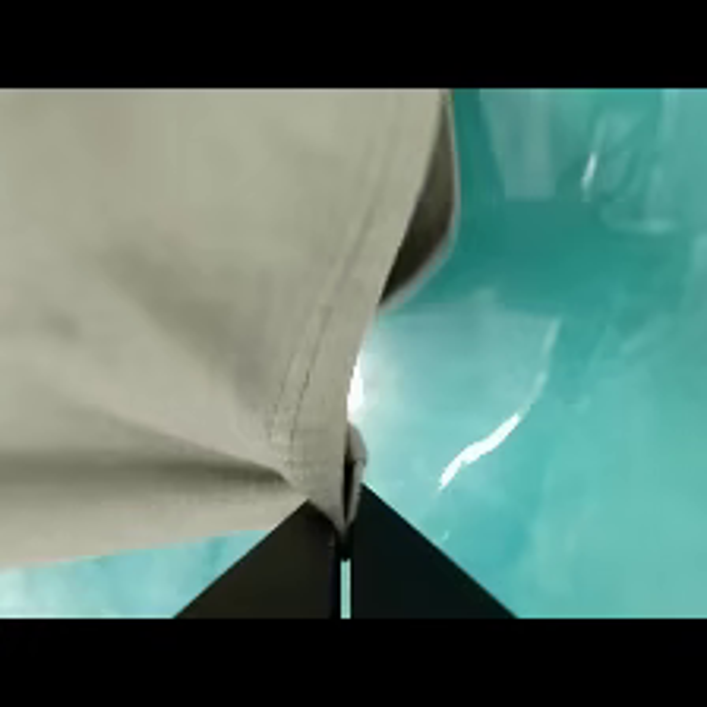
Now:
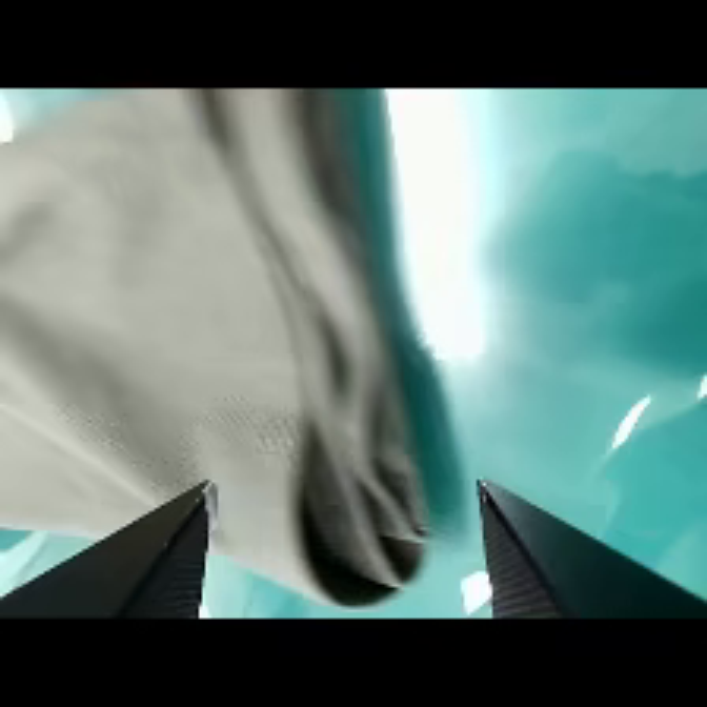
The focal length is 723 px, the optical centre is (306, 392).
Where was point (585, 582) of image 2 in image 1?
on the gripper
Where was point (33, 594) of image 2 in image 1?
on the gripper
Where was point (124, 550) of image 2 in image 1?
on the gripper
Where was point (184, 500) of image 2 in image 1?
on the gripper
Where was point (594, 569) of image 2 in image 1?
on the gripper
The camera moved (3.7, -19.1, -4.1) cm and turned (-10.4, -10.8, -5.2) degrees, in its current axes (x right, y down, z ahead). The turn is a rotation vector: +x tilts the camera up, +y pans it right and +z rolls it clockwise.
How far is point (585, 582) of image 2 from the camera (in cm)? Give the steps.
Match in image 1: it moves with the camera, so can't triangulate
Estimated depth ≈ 11.2 cm
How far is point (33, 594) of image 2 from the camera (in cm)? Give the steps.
Match in image 1: it moves with the camera, so can't triangulate
Estimated depth ≈ 11.2 cm
